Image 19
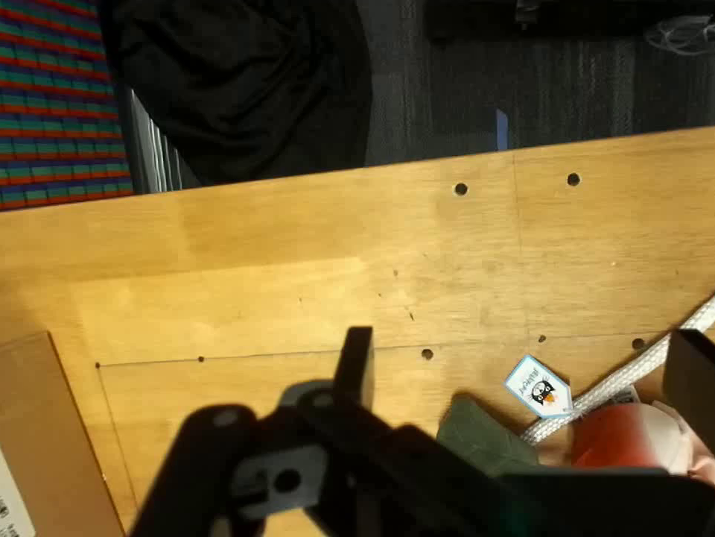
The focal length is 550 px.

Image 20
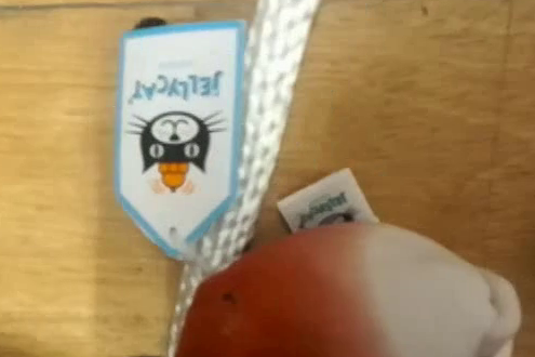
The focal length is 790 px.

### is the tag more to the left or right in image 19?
right

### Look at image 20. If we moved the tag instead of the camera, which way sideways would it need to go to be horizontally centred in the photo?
right

